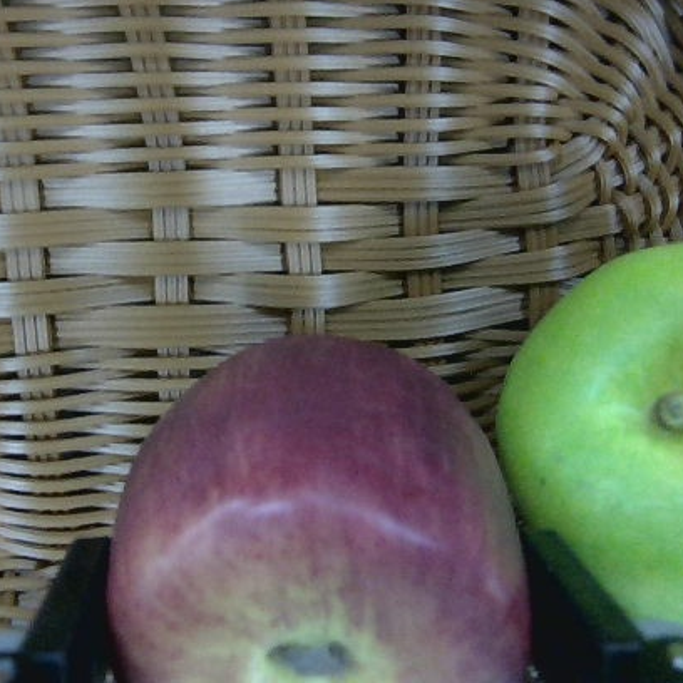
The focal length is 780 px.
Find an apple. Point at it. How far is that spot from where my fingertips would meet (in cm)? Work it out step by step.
Where the fingertips would meet: at (311, 561), depth ≈ 16.0 cm
Apple: at (315, 528), depth ≈ 11.9 cm
Forward = object depth - fingertip depth = 11.9 - 16.0 = -4.1 cm
Right of the fingertips ≈ -0.2 cm
Down from the fingertips ≈ -2.0 cm
Straight-line distance = sqrt(forward^2 + right^2 + down^2) = sqrt((-4.1)^2 + (-0.2)^2 + (-2.0)^2) = 4.6 cm
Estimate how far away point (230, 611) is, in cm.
12.0
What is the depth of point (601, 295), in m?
0.164
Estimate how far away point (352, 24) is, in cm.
18.3
